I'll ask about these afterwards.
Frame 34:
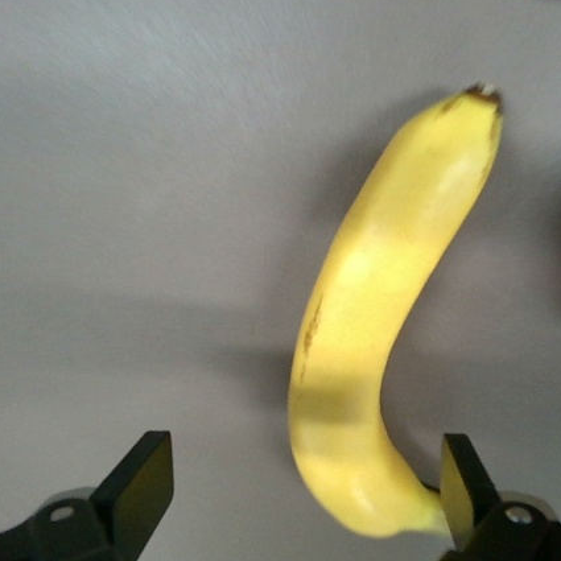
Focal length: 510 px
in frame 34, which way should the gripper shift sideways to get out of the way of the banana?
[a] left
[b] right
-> [a] left
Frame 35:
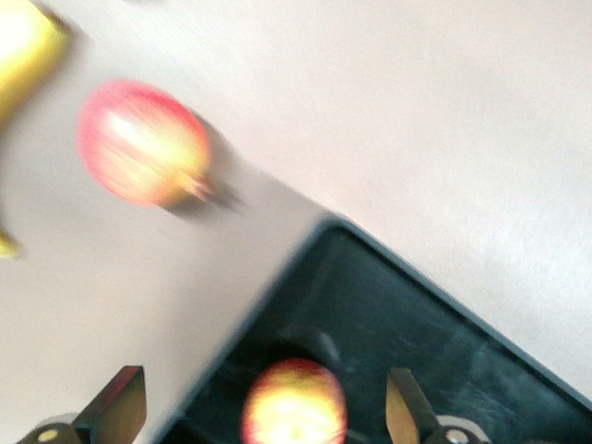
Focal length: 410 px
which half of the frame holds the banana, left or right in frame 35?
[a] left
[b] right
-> [a] left
